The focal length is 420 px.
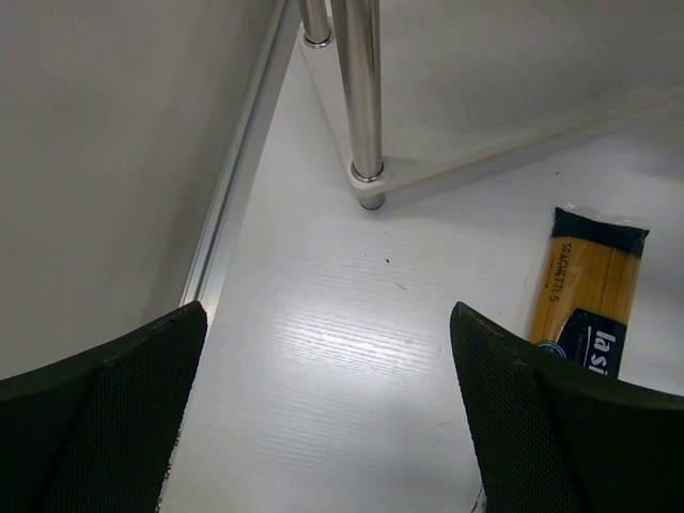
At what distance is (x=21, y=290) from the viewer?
28.8 centimetres

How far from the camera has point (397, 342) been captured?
15.30 inches

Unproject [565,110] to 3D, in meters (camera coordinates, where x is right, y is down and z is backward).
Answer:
(0.197, -0.132, -0.366)

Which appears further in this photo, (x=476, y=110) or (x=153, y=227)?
(x=153, y=227)

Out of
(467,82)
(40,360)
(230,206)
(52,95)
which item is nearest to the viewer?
(52,95)

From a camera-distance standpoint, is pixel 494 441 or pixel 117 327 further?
pixel 117 327

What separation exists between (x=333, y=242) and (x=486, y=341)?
323 mm

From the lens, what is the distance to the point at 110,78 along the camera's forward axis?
32.3cm

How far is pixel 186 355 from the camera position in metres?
0.132

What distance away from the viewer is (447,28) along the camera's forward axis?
15.98 inches

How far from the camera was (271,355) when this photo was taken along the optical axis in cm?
39.7

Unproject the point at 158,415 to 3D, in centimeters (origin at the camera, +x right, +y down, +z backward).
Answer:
(-5.0, 4.2, -11.3)

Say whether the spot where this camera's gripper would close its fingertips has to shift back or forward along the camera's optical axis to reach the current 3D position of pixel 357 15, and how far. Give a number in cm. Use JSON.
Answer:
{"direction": "forward", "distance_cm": 6.1}

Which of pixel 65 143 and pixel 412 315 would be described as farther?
pixel 412 315

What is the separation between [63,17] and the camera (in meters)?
0.280

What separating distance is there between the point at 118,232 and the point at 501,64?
1.243ft

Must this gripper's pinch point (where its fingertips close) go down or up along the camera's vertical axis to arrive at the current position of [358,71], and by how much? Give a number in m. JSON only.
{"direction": "up", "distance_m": 0.127}

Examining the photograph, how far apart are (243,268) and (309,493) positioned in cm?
21.5

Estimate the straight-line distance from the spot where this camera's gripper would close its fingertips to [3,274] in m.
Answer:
0.251

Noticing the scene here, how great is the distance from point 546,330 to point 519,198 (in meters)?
0.136

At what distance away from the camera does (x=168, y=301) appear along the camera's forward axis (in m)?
0.445

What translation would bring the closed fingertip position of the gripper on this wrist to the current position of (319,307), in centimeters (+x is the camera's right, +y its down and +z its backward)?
(-1.6, 2.8, -25.6)

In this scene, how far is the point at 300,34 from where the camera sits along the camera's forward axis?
1.366 ft

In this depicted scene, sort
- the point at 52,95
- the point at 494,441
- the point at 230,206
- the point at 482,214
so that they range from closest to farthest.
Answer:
the point at 494,441 → the point at 52,95 → the point at 482,214 → the point at 230,206

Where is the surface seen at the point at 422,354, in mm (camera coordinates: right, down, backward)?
(74, 86, -384)

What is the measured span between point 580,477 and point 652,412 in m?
0.023

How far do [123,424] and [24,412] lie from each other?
0.032 meters
